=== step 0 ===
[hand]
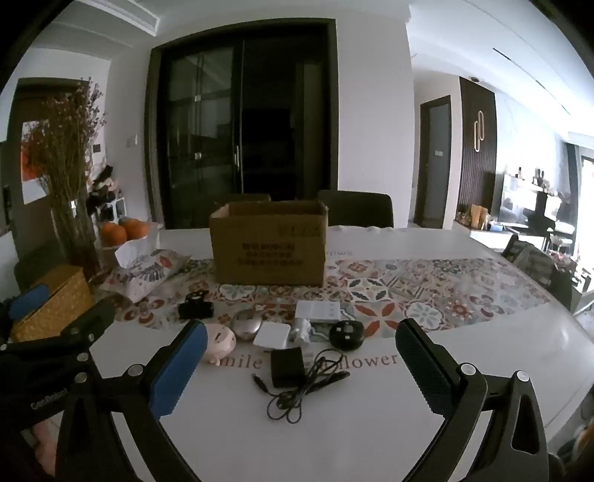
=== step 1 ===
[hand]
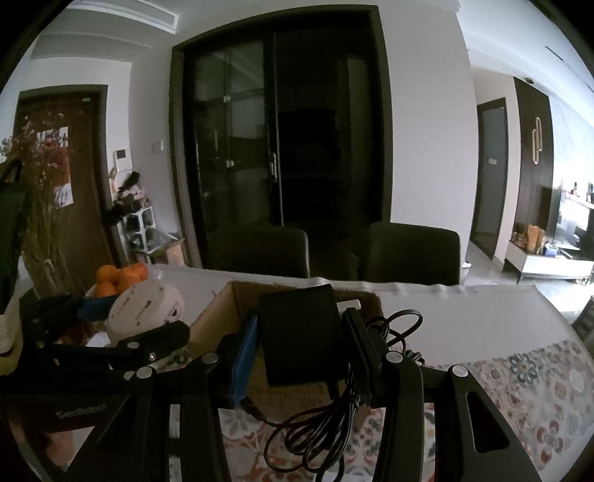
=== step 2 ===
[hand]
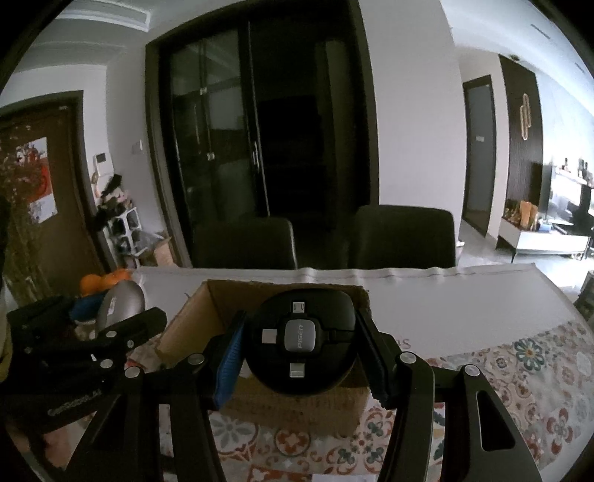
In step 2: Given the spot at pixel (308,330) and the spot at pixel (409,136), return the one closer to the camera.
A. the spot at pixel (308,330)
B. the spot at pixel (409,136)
A. the spot at pixel (308,330)
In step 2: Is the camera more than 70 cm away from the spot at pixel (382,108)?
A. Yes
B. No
A. Yes
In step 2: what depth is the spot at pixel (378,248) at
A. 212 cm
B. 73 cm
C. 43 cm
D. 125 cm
B. 73 cm
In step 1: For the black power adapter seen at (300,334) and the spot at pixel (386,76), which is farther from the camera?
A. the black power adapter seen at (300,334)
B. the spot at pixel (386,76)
B. the spot at pixel (386,76)
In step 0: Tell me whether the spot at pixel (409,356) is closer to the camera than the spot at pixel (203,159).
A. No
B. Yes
B. Yes
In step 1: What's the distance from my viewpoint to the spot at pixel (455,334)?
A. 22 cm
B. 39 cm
B. 39 cm
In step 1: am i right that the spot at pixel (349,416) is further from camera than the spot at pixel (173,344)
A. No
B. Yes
A. No
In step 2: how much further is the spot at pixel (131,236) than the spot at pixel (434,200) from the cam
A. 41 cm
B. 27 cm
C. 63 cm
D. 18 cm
B. 27 cm
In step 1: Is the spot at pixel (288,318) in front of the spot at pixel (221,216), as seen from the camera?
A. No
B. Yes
B. Yes
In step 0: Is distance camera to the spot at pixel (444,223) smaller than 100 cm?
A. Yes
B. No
B. No
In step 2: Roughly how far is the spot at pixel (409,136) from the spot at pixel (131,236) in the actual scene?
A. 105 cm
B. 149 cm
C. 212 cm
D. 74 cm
C. 212 cm
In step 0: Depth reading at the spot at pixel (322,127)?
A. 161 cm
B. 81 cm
A. 161 cm
